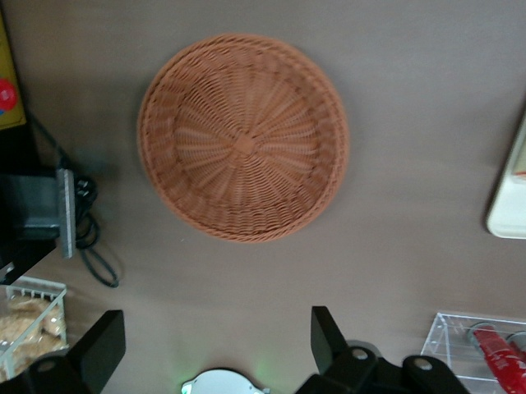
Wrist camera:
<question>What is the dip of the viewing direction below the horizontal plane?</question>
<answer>66°</answer>
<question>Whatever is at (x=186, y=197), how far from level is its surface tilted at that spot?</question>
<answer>51°</answer>
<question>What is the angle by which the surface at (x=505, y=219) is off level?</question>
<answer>1°</answer>
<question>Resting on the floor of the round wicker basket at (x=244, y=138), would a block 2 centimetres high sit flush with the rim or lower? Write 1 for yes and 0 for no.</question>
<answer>1</answer>
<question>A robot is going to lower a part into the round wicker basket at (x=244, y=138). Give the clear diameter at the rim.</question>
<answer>28 centimetres</answer>
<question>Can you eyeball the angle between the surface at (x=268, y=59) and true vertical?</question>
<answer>31°</answer>
